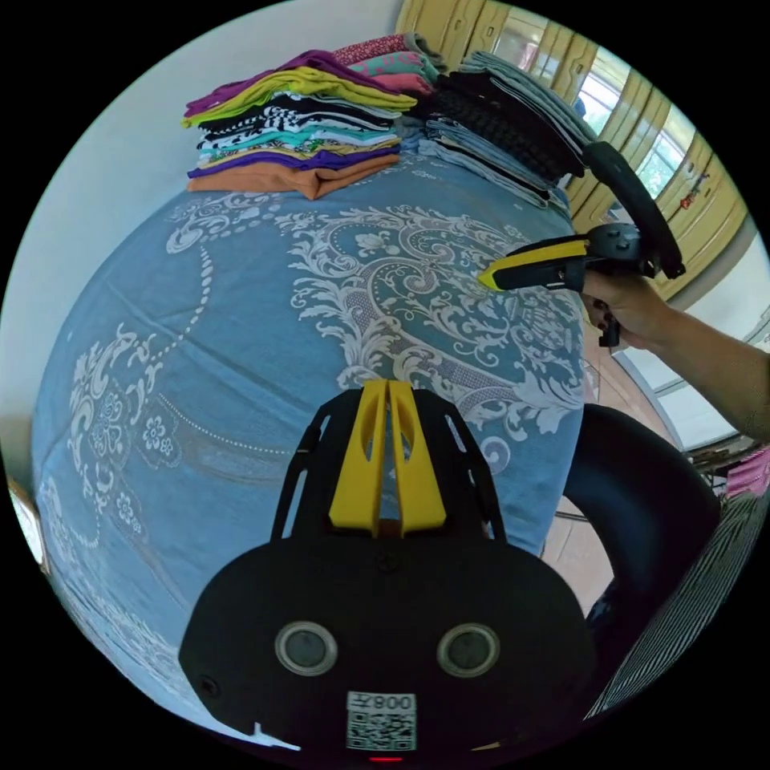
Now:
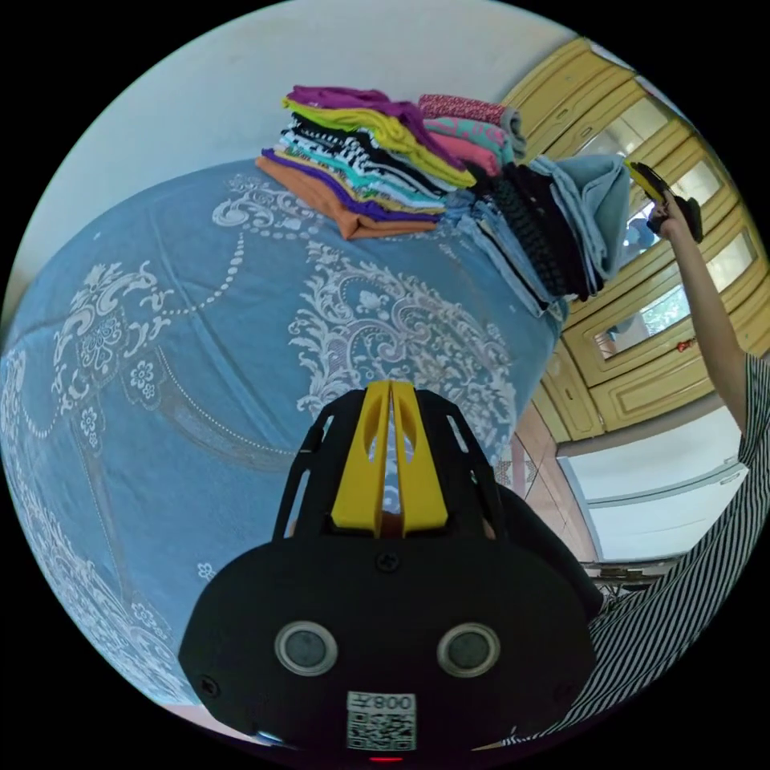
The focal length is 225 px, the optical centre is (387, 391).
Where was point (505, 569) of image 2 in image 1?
on the gripper
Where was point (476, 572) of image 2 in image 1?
on the gripper
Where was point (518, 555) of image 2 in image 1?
on the gripper
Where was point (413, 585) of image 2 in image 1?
on the gripper
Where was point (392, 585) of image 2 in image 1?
on the gripper
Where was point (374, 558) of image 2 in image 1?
on the gripper
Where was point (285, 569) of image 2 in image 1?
on the gripper
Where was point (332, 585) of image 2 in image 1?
on the gripper
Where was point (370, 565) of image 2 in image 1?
on the gripper
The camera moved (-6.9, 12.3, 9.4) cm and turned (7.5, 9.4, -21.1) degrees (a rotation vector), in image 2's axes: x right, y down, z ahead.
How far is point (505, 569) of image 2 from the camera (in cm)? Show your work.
Match in image 1: it moves with the camera, so can't triangulate
Depth by eye ~ 4.3 cm
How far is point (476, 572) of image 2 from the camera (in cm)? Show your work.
Match in image 1: it moves with the camera, so can't triangulate
Depth by eye ~ 4.3 cm
